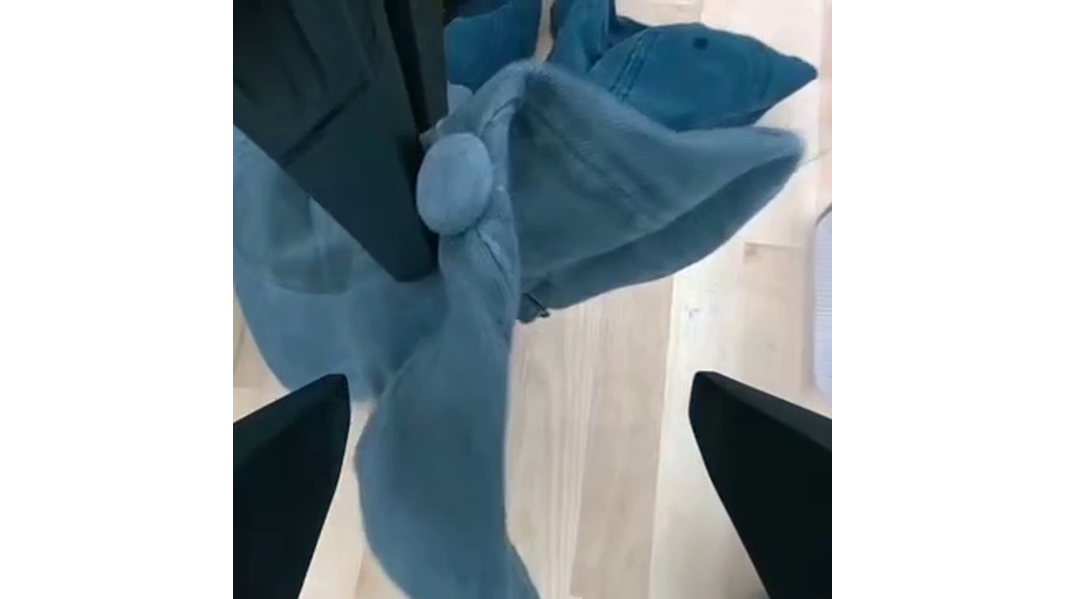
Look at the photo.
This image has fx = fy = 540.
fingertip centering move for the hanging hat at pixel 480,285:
8 mm to the left and 25 mm up.
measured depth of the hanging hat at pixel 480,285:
95 mm.
